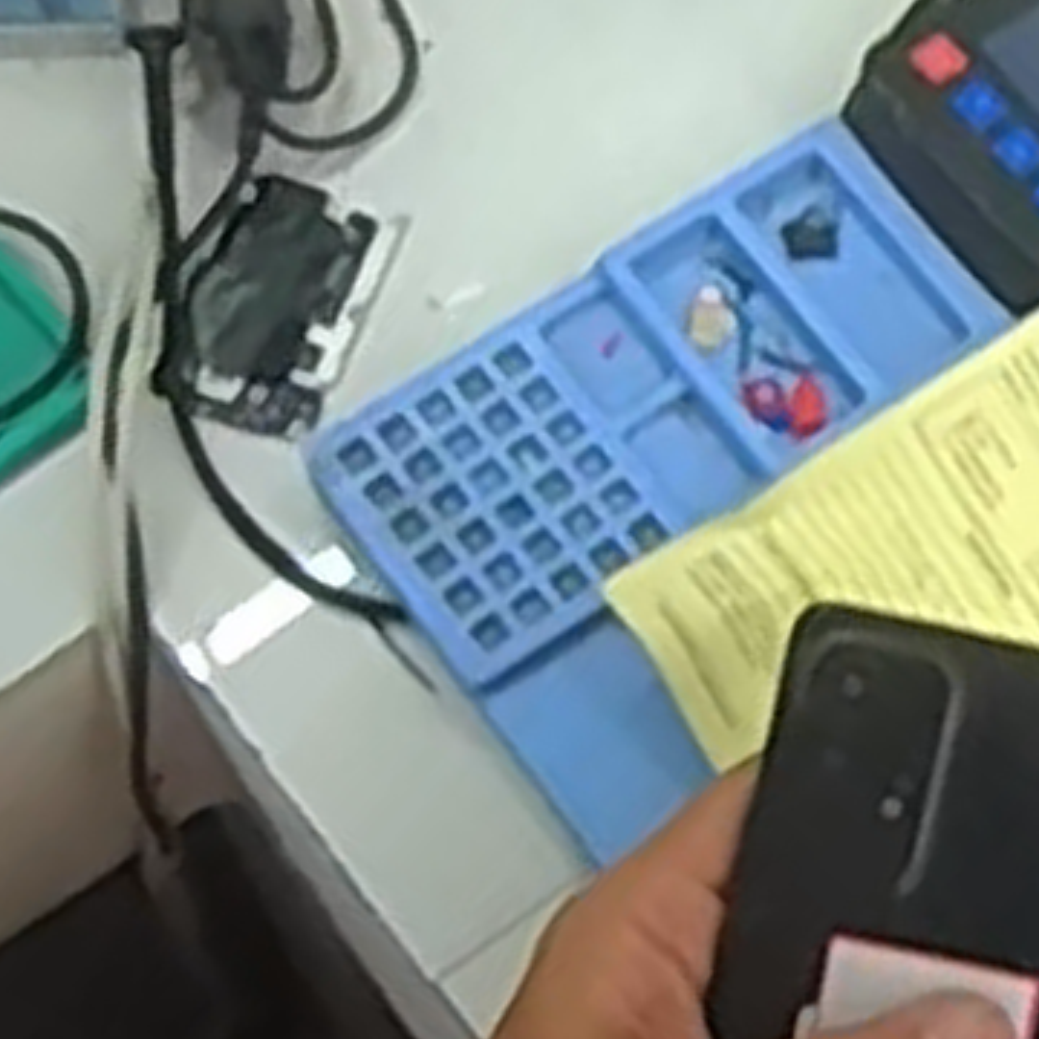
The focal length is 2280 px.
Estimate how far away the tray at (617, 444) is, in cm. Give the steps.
Opposite edges: (379, 578), (904, 202)
Real span: about 14.8 cm
Span in the image = sqrt((904 - 379)^2 + (578 - 202)^2) = 646 px
Distance = focal length * real span / span in the image = 2280 * 14.8 / 646 = 52.2 cm
